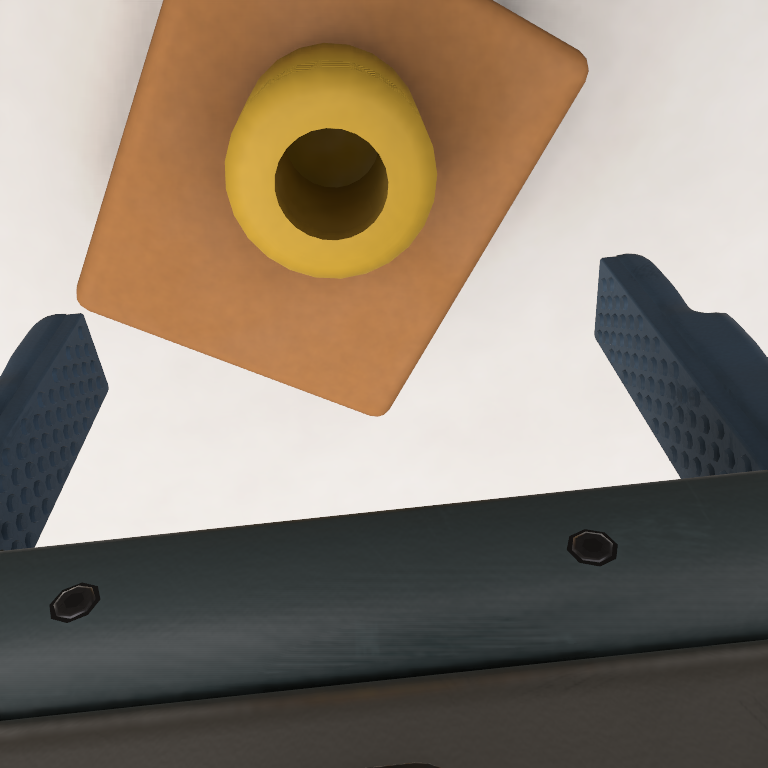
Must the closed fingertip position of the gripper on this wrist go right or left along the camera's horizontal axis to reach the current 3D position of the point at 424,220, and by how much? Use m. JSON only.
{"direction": "right", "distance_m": 0.022}

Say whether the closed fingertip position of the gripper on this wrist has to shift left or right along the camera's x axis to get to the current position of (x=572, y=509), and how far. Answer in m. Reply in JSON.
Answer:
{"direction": "right", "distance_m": 0.028}

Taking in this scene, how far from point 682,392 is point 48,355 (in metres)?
0.12

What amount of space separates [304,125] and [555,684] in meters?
0.20

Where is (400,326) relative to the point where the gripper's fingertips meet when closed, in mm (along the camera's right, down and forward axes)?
(16, -12, 160)

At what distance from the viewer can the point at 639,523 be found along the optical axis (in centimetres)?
7.3

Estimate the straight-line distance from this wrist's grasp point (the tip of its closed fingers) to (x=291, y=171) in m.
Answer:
0.13

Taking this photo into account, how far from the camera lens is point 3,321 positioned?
45.3 centimetres

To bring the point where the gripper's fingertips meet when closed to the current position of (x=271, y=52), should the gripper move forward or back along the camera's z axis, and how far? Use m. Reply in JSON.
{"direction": "forward", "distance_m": 0.097}

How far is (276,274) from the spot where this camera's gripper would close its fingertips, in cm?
15.1

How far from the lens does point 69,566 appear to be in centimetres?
7.5

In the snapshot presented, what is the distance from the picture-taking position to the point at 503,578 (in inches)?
2.72

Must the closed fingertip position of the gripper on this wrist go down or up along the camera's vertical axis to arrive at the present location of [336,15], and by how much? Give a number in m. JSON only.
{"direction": "up", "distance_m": 0.115}

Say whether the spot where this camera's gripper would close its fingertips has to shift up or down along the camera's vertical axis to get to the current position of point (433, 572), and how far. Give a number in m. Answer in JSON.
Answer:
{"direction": "down", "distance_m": 0.031}

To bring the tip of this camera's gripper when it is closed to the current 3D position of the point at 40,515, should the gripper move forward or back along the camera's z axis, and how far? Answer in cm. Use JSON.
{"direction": "back", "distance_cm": 3.5}

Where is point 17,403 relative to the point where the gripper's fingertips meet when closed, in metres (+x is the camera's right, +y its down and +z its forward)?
(-0.056, 0.017, -0.035)

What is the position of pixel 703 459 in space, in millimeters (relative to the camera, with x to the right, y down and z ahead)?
(50, 12, 116)

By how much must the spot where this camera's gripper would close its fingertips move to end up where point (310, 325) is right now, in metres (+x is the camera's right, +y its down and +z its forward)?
(-0.024, -0.012, 0.157)

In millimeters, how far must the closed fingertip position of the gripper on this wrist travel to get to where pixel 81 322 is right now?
56

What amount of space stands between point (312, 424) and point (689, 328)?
0.40 m
